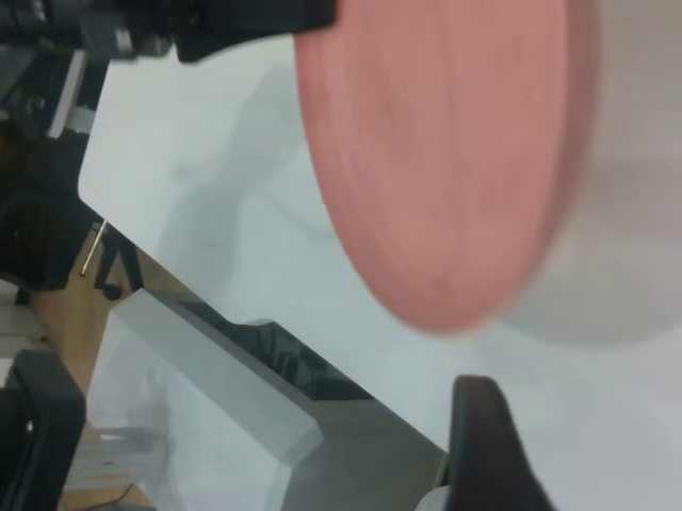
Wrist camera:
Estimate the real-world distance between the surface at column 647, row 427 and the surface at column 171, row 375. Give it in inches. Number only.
44.9
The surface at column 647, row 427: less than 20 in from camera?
yes
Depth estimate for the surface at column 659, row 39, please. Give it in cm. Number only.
31.8
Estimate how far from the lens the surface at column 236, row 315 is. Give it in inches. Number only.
21.5
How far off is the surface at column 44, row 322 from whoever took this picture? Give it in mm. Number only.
3196
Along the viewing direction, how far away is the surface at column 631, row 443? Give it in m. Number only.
0.299
